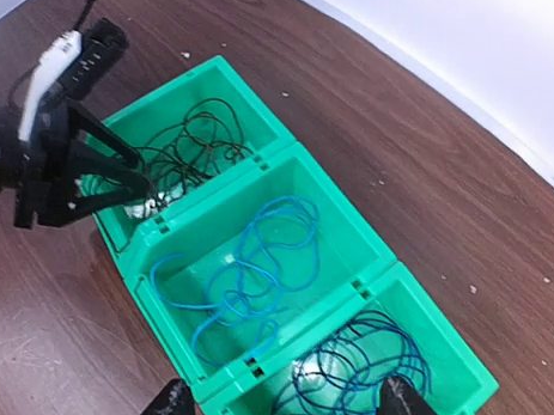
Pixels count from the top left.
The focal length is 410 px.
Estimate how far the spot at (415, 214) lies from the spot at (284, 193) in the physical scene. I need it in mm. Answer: ~129mm
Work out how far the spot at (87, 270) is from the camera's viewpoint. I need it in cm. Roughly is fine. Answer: ~36cm
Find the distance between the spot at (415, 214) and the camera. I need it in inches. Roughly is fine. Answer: ~15in
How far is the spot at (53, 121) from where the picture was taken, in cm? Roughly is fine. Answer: ~24cm
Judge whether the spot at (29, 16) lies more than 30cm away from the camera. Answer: yes
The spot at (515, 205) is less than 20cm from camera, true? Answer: no
